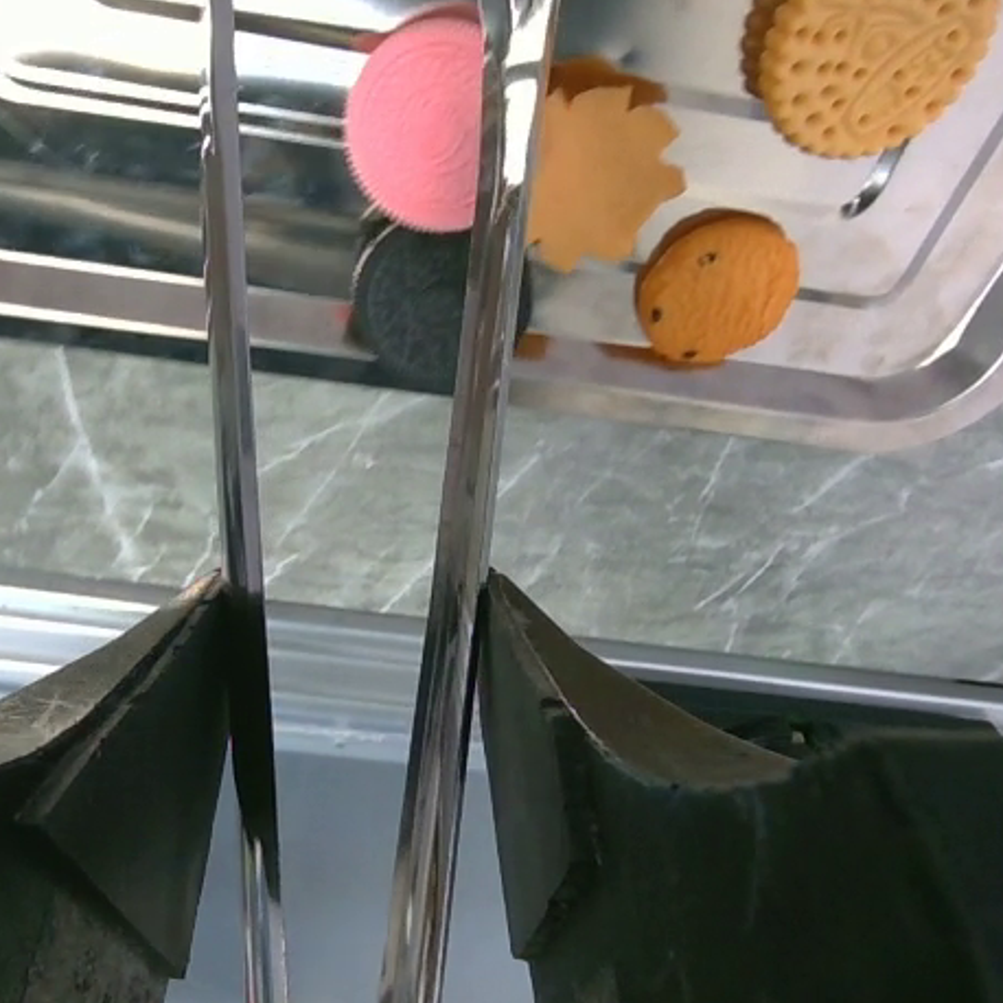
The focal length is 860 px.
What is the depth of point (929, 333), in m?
0.244
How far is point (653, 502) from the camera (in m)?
0.290
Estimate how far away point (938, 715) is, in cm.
37.0
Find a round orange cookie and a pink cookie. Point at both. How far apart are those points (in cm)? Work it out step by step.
Round orange cookie: at (717, 285), depth ≈ 22.5 cm
Pink cookie: at (417, 95), depth ≈ 19.0 cm
Gap in the image plane ≈ 8.7 cm
Depth gap = 22.5 - 19.0 = 3.5 cm
Straight-line distance = sqrt(gap in the image plane^2 + depth gap^2) = sqrt(8.7^2 + 3.5^2) = 9.4 cm
